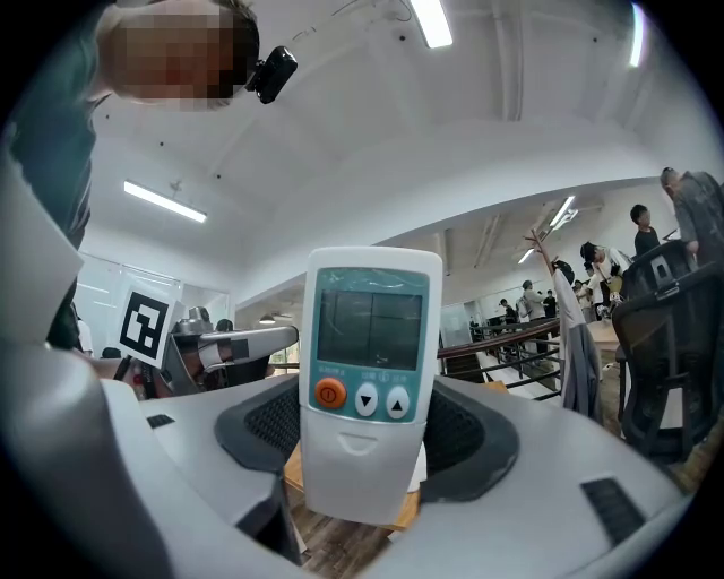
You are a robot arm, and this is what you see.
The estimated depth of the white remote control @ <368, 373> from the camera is 7.8 centimetres.
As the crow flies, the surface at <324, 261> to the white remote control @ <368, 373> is 6.1 centimetres.
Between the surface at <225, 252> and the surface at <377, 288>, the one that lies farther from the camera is the surface at <225, 252>.
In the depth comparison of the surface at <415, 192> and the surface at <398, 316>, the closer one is the surface at <398, 316>.
